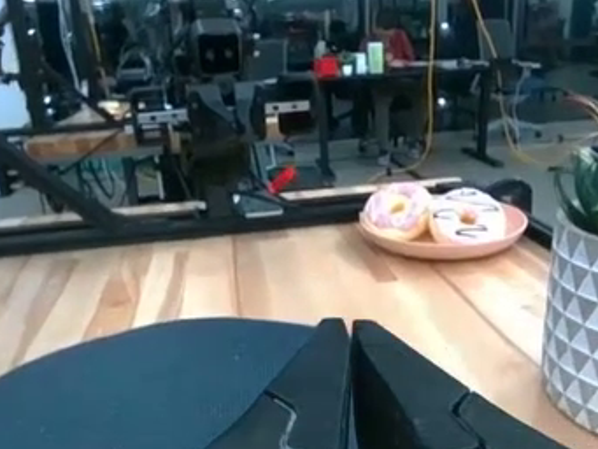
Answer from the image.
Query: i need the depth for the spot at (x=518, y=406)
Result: 0.377 m.
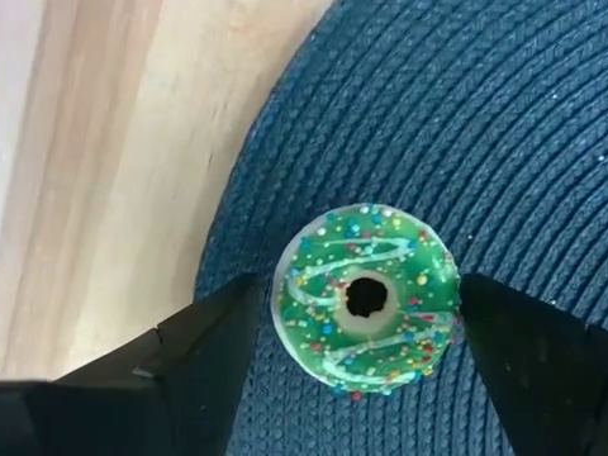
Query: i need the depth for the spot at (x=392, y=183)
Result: 0.116 m.
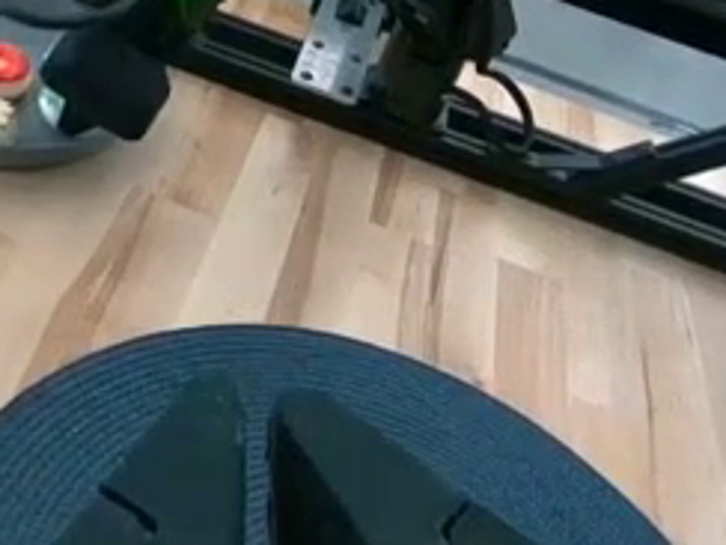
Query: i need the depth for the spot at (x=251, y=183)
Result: 0.615 m.
